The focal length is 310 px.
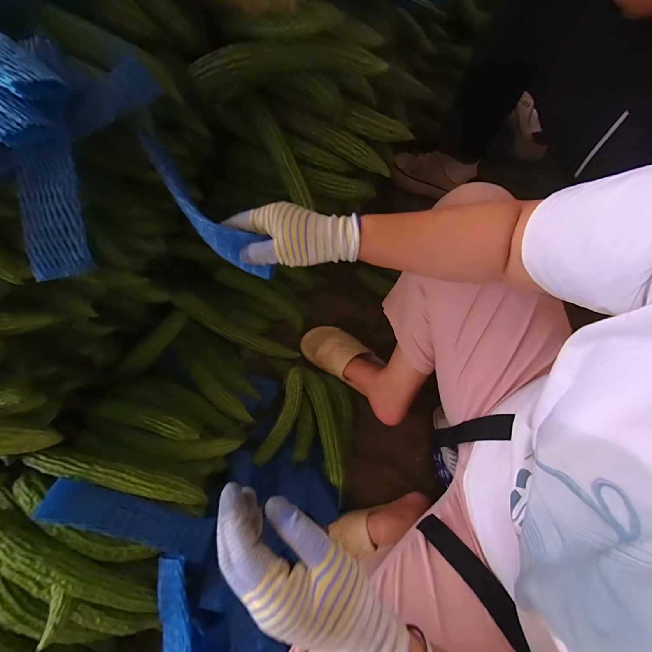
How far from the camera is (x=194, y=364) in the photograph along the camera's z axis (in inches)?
23.95

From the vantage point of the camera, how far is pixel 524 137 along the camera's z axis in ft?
2.74

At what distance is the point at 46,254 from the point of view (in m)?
0.32

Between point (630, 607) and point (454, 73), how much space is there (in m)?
1.07

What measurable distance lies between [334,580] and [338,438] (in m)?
0.40

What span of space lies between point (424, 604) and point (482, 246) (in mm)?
384

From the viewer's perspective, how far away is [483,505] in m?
0.35

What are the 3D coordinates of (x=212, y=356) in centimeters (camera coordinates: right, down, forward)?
(-23.5, 6.4, 63.8)

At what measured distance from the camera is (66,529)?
444 mm

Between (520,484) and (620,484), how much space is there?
5.24 inches

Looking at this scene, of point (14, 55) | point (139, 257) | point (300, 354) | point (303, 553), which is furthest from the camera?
point (300, 354)

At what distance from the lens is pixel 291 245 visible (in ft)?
1.09

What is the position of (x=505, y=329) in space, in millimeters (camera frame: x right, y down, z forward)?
(234, 5, 401)

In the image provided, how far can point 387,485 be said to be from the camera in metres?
0.63

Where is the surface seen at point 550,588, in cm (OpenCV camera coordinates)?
(16.1, 18.9, 22.1)

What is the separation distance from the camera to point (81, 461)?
1.546ft

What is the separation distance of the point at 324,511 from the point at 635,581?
509mm

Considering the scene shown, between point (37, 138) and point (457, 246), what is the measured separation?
429 millimetres

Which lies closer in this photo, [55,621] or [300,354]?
[55,621]

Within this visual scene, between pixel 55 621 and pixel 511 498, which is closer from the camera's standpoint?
pixel 511 498

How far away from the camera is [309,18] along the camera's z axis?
381mm

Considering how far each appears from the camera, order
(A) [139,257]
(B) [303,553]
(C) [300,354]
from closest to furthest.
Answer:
(B) [303,553], (A) [139,257], (C) [300,354]

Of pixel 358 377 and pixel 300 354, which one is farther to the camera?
pixel 300 354
